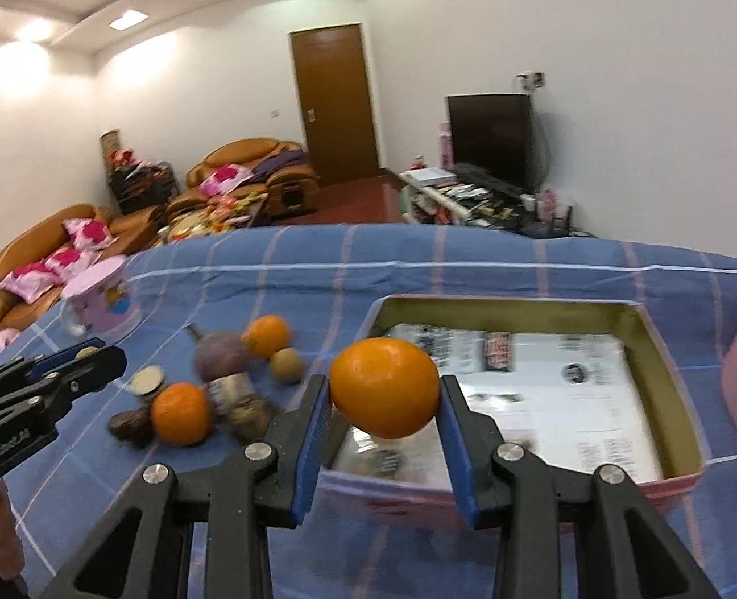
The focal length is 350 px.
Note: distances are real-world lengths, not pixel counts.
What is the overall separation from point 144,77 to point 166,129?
2.781 ft

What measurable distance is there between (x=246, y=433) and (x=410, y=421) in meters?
0.135

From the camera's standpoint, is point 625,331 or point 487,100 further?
point 487,100

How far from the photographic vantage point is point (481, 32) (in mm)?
1472

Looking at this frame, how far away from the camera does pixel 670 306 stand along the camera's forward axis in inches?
8.37

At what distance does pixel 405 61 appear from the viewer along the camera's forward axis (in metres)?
2.675

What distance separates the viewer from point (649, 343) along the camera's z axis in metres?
0.179

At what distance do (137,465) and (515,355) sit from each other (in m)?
0.300

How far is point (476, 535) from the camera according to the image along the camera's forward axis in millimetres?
143

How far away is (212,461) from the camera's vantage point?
203 mm

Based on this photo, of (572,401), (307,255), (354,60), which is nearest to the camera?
(572,401)

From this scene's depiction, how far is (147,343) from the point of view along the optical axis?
0.335 meters

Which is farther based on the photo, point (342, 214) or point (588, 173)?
point (342, 214)

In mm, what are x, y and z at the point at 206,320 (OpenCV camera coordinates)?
(-179, 23, 355)

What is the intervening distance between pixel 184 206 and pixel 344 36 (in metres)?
2.837

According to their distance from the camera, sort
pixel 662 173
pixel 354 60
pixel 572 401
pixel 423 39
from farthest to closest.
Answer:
pixel 354 60 > pixel 423 39 > pixel 662 173 > pixel 572 401

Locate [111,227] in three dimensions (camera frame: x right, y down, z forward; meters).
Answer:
(-2.640, -0.718, 2.806)

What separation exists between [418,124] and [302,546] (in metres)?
3.225

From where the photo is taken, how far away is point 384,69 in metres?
3.307

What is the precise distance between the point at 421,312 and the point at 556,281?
0.117 m

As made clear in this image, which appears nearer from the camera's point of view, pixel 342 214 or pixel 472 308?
pixel 472 308

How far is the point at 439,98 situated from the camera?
2.283 meters

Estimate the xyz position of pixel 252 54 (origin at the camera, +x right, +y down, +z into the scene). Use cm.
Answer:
(-144.7, -296.4, 331.7)
